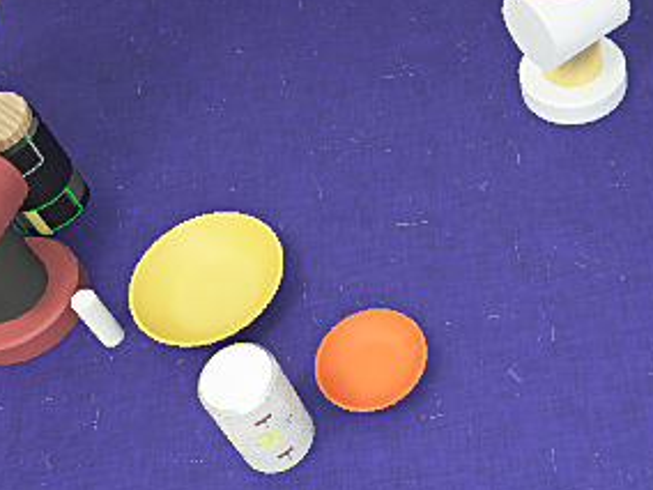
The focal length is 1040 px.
What distance is the jar located at (31,155) from the camera at? In metres, please. Tell me briefly.
Answer: Roughly 1.117 meters from the viewpoint.
How far would I have to move to get from point (320,484) to the bowl located at (205,279) in a straight line? In metres, please. Answer in a sentence.
Answer: I'd say 0.262 meters.
Is the gap between the camera and the cylinder located at (97,318) smaller than 0.53 meters? Answer yes or no.
Answer: no
Could you tell me how far apart the jar located at (31,155) and the cylinder located at (97,318) really are? In metres, please. Tell me briefly.
Answer: Roughly 0.188 meters.
